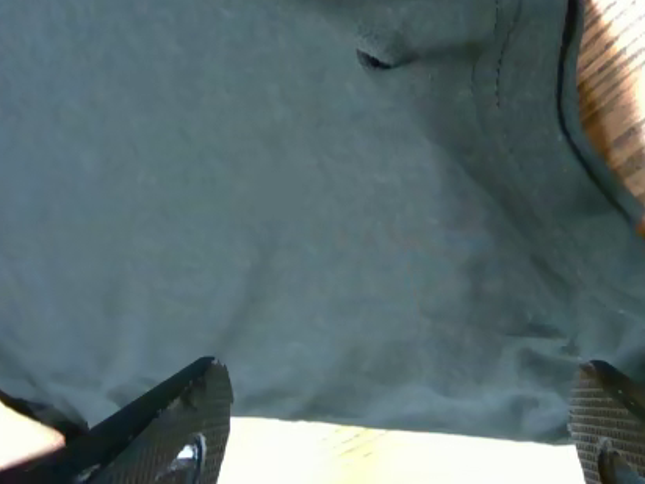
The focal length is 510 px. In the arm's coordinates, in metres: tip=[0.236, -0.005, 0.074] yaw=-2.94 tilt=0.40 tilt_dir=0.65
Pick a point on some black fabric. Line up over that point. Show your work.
Black fabric: pixel (252, 163)
Where the gripper would land: (495, 173)
Offset right in the image ≈ -0.093 m
Offset up in the image ≈ -0.018 m
Image right, in the arm's axes = (cos(yaw), sin(yaw)) = (cos(-2.94), sin(-2.94)) = (-0.980, -0.200)
Image up, in the arm's axes = (-sin(yaw), cos(yaw)) = (0.200, -0.980)
Move = offset right × image right + offset up × image up = -0.093 × (-0.980, -0.200) + (-0.018) × (0.200, -0.980) = (0.088, 0.036) m
Target = tip + move = (0.236, -0.005) + (0.088, 0.036) = (0.324, 0.031) m
Distance to move = √(0.088² + 0.036²) = 0.095 m
Already lined up (within 0.02 m)? 0.095 ≥ 0.02, so no
